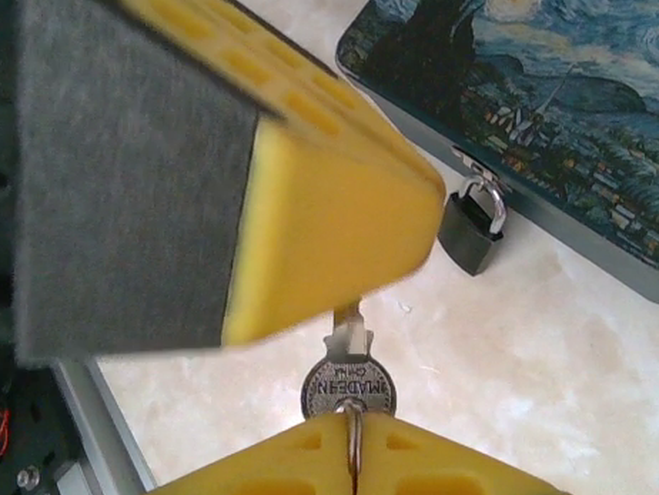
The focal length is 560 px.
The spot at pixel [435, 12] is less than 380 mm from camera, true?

Yes

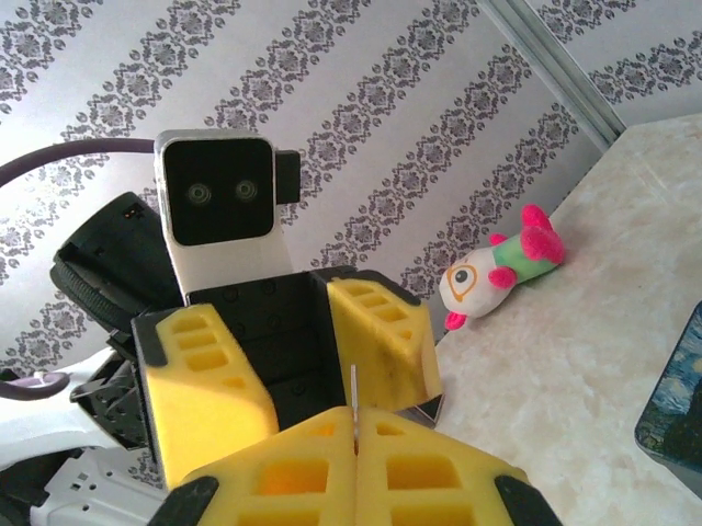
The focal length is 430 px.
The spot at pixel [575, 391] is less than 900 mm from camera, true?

Yes

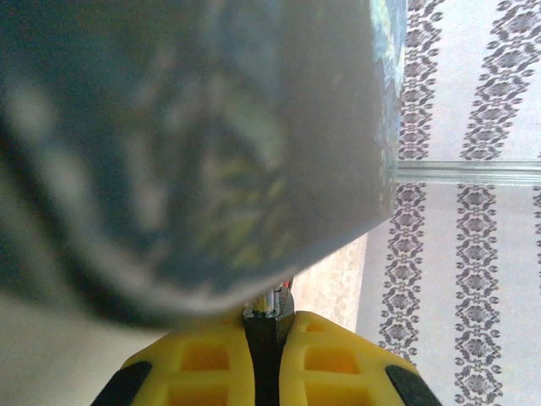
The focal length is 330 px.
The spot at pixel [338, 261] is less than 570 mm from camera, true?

Yes

